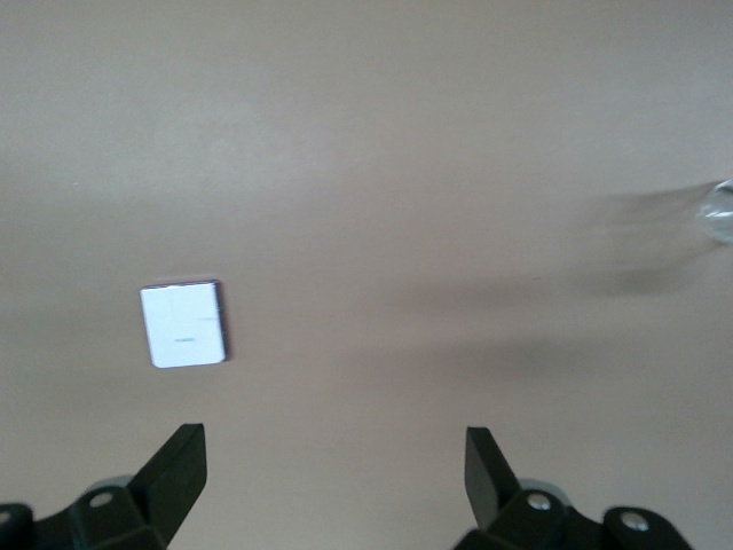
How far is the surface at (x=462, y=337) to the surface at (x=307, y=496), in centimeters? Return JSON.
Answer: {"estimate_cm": 25.2}
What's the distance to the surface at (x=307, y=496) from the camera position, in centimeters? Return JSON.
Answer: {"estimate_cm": 49.9}
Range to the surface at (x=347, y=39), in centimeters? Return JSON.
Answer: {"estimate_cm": 41.8}
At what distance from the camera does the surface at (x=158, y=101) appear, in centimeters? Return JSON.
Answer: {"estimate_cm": 42.9}
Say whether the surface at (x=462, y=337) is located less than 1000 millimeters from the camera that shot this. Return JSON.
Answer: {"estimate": true}
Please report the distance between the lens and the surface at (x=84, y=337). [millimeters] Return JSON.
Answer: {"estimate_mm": 470}
